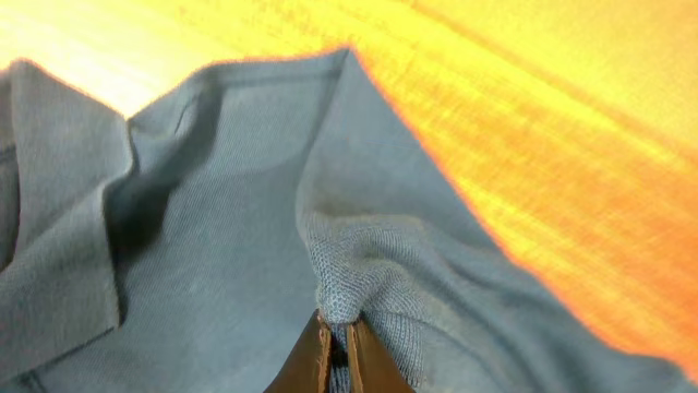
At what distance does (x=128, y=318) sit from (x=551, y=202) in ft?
0.757

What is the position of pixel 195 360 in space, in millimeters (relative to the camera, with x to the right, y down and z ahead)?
(-64, 71, 151)

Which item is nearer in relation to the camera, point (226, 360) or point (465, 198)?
point (226, 360)

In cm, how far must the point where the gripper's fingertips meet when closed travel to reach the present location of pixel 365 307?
1.4

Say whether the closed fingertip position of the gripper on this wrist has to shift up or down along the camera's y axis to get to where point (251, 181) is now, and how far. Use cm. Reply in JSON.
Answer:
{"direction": "up", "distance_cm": 4.2}

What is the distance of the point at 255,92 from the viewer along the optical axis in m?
0.193

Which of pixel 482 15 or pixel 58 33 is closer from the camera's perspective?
pixel 58 33

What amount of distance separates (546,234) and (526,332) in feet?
0.196

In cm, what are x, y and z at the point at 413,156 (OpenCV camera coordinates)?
(3.8, -2.2, 19.8)

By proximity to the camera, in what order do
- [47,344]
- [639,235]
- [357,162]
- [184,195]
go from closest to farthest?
[47,344]
[184,195]
[357,162]
[639,235]

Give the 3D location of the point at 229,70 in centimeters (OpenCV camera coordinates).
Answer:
(-6.3, -6.8, 19.1)

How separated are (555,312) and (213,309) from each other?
0.564 ft

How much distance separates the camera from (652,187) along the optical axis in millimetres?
229

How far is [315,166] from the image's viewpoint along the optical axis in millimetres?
188

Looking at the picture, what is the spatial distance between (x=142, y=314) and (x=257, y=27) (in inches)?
6.61

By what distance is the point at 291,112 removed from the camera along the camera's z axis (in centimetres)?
19.4

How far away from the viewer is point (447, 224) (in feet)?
0.624

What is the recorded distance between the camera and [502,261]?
7.44 inches

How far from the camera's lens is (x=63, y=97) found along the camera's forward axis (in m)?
0.153

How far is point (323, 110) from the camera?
0.199m

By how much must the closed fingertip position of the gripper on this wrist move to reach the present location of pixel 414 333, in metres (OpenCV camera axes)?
(0.023, 0.010, 0.021)

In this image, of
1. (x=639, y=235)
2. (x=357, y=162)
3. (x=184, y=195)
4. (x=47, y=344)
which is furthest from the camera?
(x=639, y=235)

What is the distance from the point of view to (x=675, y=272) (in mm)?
213

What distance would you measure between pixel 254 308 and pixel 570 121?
8.99 inches

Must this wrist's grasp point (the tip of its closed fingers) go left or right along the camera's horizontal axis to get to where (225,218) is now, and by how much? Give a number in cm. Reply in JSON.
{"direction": "left", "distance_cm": 5.8}

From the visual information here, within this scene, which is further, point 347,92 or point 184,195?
point 347,92

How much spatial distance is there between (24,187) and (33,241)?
2.3 centimetres
